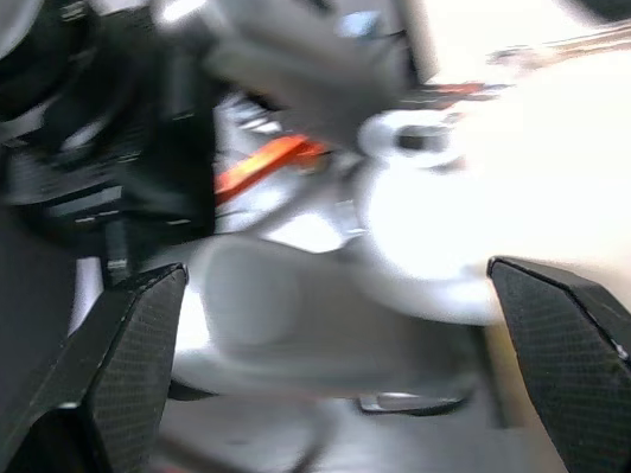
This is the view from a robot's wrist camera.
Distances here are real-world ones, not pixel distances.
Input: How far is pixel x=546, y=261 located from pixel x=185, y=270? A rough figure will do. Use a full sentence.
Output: The vector from pixel x=546, y=261 to pixel x=185, y=270 has a length of 84 mm.
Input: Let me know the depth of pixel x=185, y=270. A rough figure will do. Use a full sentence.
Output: The estimated depth of pixel x=185, y=270 from the camera is 115 mm.
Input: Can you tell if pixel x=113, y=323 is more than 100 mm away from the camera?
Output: no
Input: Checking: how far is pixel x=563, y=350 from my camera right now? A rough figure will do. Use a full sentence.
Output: The camera sees pixel x=563, y=350 at a depth of 81 mm.
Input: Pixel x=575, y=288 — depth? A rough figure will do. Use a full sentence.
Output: Along the camera's viewing axis, pixel x=575, y=288 is 81 mm out.
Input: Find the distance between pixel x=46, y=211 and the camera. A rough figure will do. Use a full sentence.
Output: The estimated depth of pixel x=46, y=211 from the camera is 189 mm.
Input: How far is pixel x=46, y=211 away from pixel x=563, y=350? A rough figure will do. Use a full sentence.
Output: The distance of pixel x=46, y=211 from pixel x=563, y=350 is about 190 mm.
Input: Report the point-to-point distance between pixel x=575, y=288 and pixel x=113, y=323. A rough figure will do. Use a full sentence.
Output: Pixel x=575, y=288 and pixel x=113, y=323 sit about 76 mm from each other.
